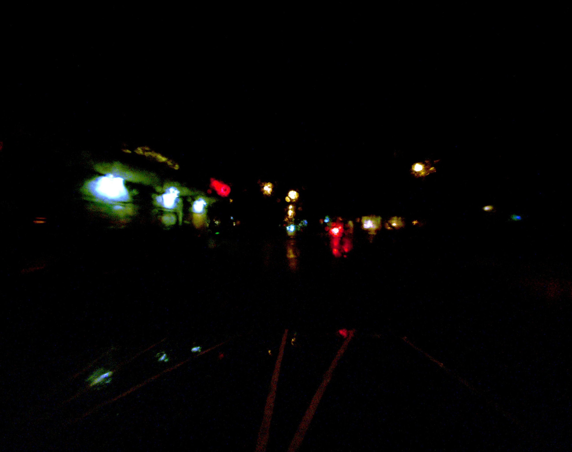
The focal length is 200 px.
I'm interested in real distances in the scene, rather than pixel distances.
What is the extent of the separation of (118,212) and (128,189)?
1.22 metres

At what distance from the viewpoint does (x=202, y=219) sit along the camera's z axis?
16584 millimetres

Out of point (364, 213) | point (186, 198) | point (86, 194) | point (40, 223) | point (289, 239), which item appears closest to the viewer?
point (40, 223)

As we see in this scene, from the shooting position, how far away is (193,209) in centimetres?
1511

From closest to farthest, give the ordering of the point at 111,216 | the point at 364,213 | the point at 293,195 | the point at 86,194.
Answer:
1. the point at 86,194
2. the point at 111,216
3. the point at 364,213
4. the point at 293,195

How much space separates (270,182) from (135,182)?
1513 inches

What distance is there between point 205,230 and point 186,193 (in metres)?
5.80

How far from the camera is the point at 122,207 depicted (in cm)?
868

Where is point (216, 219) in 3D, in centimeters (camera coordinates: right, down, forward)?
(-1881, -227, 5338)

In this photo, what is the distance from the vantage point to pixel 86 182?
23.5ft

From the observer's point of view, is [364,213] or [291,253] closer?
[291,253]

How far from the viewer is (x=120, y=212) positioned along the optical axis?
338 inches

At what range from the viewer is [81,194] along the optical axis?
22.9ft

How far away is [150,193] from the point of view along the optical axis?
10.5 meters

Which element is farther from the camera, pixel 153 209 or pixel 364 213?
pixel 364 213

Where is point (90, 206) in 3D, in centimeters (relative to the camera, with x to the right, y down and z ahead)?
(-713, -79, 727)

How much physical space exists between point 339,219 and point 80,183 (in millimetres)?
35111

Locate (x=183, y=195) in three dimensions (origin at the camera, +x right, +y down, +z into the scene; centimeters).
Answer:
(-652, -203, 1259)

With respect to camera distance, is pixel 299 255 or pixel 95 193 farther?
pixel 299 255

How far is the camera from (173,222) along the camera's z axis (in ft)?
41.0

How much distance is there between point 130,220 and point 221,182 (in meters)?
30.3

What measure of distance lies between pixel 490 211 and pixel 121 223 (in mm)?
16712

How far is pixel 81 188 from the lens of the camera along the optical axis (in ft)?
23.0
